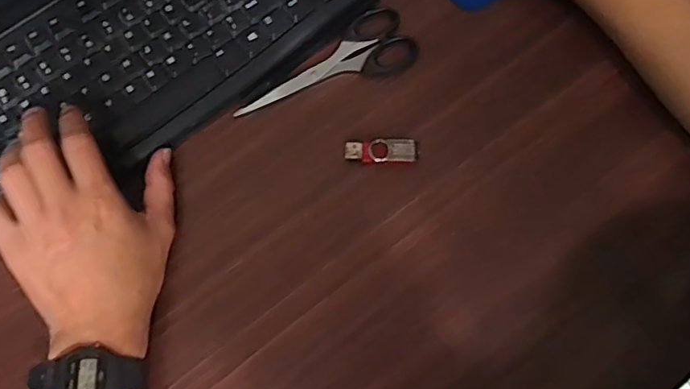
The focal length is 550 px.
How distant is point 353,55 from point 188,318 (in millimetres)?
237

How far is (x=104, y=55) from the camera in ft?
1.355

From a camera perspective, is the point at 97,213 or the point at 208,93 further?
the point at 208,93

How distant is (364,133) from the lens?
1.443ft

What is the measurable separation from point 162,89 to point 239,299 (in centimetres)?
17.1

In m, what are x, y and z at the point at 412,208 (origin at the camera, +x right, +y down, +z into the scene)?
(0.048, 0.010, 0.408)

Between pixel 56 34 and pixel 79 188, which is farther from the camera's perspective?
pixel 56 34

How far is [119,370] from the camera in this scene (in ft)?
1.107

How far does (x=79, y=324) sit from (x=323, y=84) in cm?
24.7

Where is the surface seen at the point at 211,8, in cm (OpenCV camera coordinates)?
(-10.8, -15.0, 42.6)

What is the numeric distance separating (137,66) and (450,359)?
1.045 ft

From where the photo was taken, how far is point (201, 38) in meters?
0.420

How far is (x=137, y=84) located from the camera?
1.351 feet

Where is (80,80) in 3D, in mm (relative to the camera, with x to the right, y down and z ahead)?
(-207, -88, 407)

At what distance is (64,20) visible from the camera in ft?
1.367

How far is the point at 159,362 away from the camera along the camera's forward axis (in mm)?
377

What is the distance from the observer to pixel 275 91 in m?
0.434

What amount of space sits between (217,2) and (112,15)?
0.280 ft

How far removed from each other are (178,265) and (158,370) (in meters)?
0.072

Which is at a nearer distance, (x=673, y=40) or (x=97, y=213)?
(x=97, y=213)

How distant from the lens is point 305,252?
410 mm
